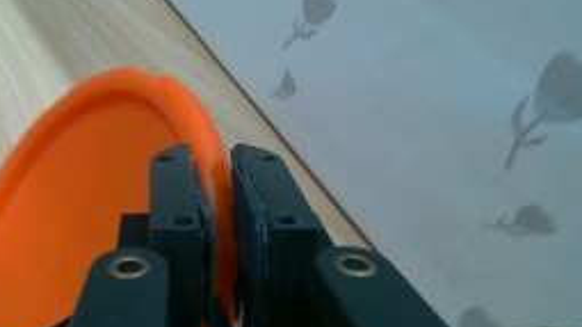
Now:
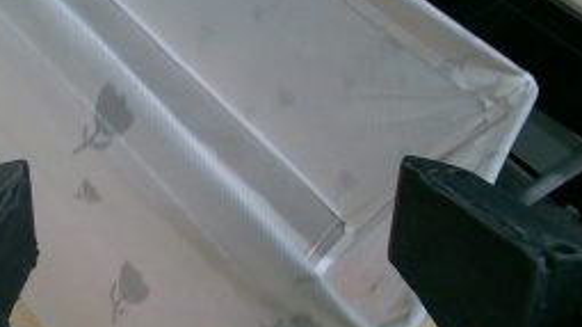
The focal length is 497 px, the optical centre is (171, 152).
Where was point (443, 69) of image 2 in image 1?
out of view
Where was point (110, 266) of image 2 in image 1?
[519, 69]
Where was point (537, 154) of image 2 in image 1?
out of view
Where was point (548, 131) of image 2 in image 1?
out of view
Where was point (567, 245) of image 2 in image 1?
on the gripper
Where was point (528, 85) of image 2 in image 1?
out of view
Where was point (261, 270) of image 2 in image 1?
out of view
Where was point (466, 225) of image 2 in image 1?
on the gripper
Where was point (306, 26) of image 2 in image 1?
out of view
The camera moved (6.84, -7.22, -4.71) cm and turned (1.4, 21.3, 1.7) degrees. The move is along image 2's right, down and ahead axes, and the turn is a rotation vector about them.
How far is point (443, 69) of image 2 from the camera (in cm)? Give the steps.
Same point in image 1: out of view, so can't triangulate
Estimated depth ≈ 35.8 cm
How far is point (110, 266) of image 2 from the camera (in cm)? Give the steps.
Same point in image 1: (519, 69)
Lens distortion: small
Without the rotation = (519, 69) rotated by (-1.4, -21.3, -1.7) degrees = (290, 87)
Disparity in x = 290 - 110 = 180 px
Pixels from centre = 290 - 171 = 119 px
Depth = (focal length * move right - pixels from centre * move ahead) / disparity = (497 * 6.84 - 119 * (-4.71)) / 180 = (3399.48 - (-560.49)) / 180 = 3959.97 / 180 = 22.0 cm
